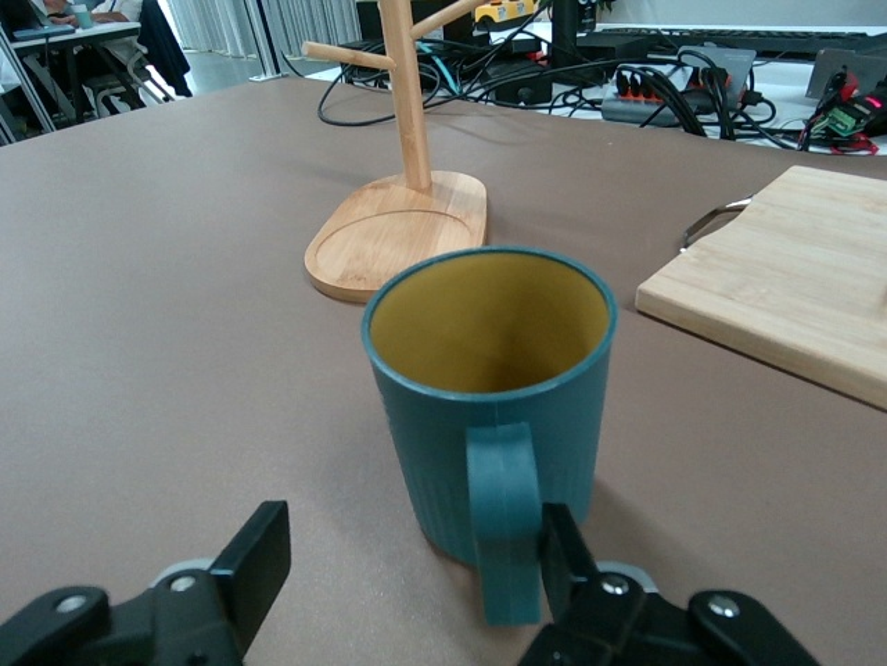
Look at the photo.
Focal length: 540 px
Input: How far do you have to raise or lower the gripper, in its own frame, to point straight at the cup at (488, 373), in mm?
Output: up 40
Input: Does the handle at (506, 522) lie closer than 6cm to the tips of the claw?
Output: yes
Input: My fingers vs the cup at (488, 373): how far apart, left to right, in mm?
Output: right 28
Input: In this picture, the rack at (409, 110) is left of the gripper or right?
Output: left
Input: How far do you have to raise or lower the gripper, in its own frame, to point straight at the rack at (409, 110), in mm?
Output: up 229
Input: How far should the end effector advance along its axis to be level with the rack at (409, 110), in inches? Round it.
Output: 12
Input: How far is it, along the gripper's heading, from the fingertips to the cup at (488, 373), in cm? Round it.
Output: 8
